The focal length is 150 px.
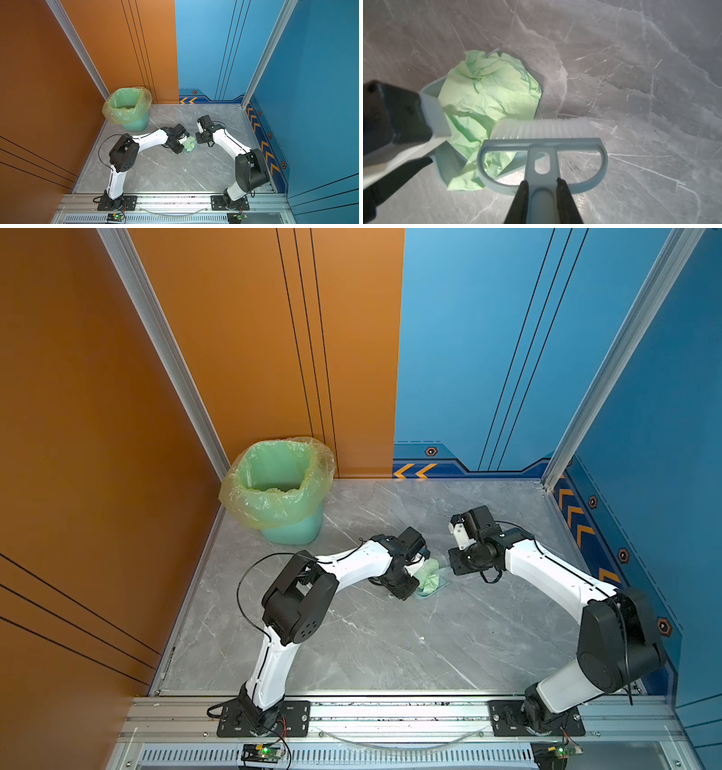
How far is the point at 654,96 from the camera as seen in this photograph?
17.1cm

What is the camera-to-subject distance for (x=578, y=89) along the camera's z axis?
178 mm

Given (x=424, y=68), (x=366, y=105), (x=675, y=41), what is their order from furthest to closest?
(x=424, y=68) > (x=675, y=41) > (x=366, y=105)

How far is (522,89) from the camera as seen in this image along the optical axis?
0.577ft

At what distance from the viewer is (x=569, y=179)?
0.188 metres

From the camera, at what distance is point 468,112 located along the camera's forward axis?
0.575 feet

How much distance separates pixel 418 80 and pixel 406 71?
21mm

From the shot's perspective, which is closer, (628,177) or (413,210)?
(628,177)

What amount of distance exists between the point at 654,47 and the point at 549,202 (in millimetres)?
185

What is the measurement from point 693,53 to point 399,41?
1.156ft

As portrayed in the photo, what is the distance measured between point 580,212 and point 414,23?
0.989 ft

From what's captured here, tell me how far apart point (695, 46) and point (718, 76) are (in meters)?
0.038

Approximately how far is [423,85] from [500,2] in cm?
13.8

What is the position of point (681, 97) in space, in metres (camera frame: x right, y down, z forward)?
(0.153, -0.015, 0.168)

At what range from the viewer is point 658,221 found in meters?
0.182

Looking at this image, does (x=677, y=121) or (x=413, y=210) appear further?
(x=413, y=210)

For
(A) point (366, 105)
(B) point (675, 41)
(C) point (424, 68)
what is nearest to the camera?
(A) point (366, 105)

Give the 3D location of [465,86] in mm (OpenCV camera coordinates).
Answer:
(-85, -27, 171)

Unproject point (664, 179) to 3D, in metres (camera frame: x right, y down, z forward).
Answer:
(0.136, 0.070, 0.178)

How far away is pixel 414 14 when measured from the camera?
190 mm

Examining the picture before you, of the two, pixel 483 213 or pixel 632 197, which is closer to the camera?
pixel 632 197

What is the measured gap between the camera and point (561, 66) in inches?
7.00

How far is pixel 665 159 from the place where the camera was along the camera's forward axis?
0.577ft
